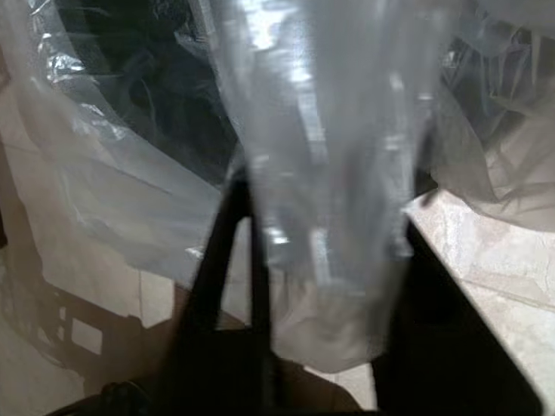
(1) which one is more distant pixel (553, 269) or pixel (41, 303)
Solution: pixel (41, 303)
(2) Between pixel (490, 259) and pixel (33, 264), which is nearer the lens?
Solution: pixel (490, 259)
(3) Can you see whether pixel (435, 230) or pixel (14, 198) is farther from the camera?
Solution: pixel (14, 198)
